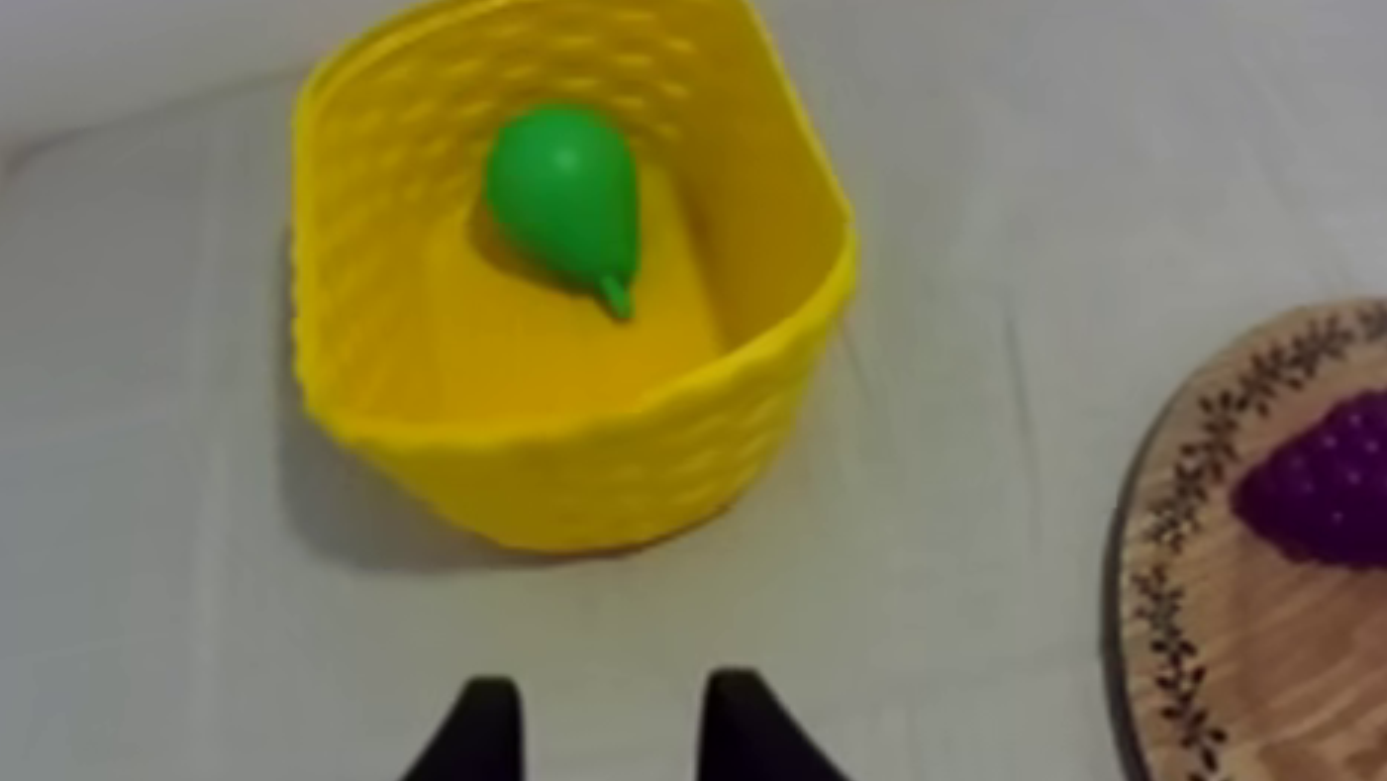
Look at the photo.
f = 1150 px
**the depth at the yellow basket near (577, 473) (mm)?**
377 mm

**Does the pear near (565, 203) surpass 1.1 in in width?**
yes

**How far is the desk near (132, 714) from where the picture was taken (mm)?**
454 mm

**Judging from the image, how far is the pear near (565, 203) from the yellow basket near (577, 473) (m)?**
0.148 m

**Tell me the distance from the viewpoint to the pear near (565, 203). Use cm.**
46.9 cm

